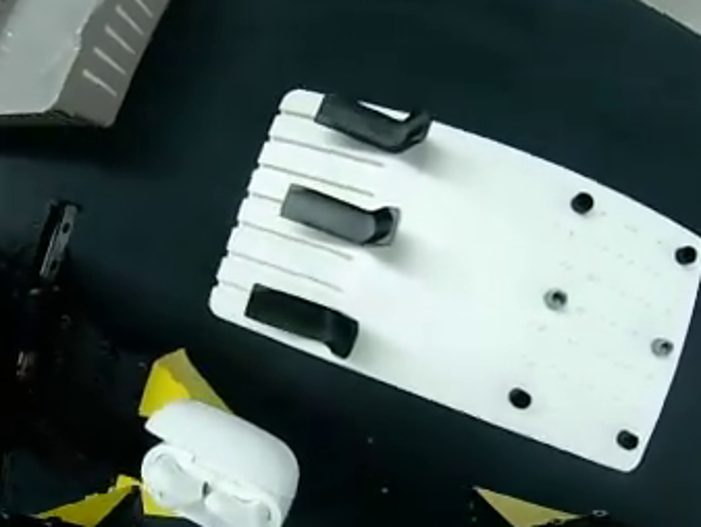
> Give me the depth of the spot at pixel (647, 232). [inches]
9.1 inches
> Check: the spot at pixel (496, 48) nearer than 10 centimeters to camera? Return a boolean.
false
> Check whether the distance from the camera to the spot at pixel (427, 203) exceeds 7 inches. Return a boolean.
true
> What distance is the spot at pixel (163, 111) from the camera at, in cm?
31.0 centimeters
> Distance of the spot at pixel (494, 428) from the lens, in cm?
24.2 centimeters
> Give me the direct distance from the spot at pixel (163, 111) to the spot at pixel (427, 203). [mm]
215 millimeters
